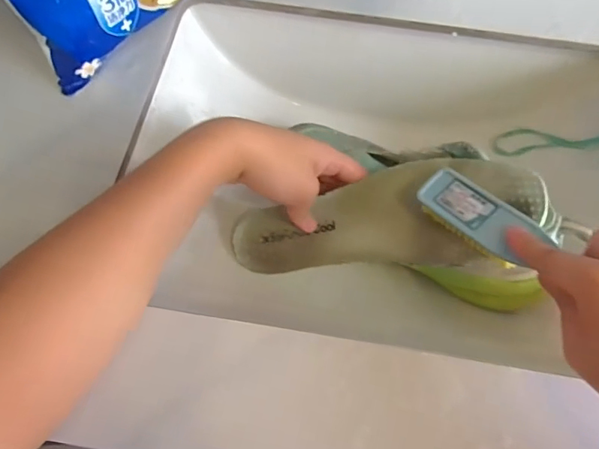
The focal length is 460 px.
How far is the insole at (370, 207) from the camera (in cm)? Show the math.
Edge pixels: (235, 223), (548, 209)
Actual size ≈ 27.4 cm
Apparent size = √((548 − 235)² + (223 − 209)²) = 313 px
Depth = focal length × actual size ÷ apparent size = 460 × 27.4 ÷ 313 = 40.3 cm
